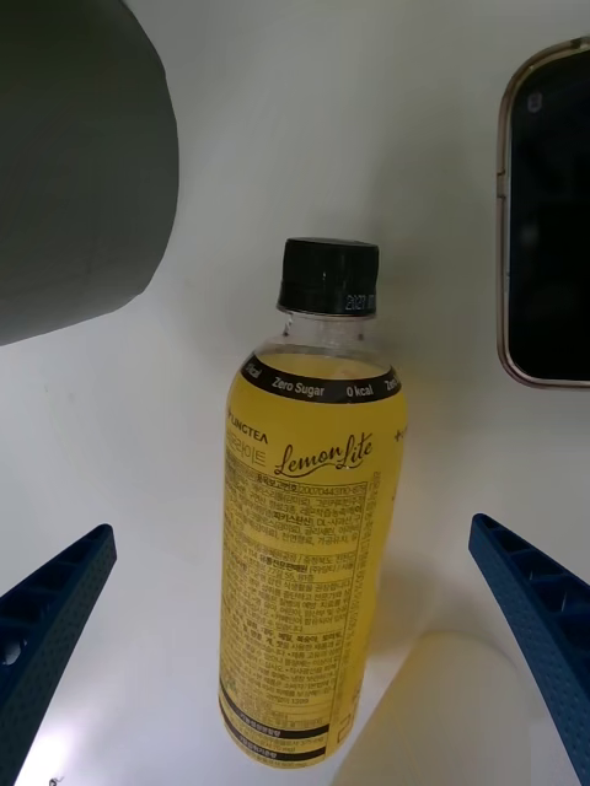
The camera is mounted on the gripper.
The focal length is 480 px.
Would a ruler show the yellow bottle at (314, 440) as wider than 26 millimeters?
Yes.
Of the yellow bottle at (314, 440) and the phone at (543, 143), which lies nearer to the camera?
The phone.
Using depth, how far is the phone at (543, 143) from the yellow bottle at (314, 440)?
Approximately 94 millimeters.
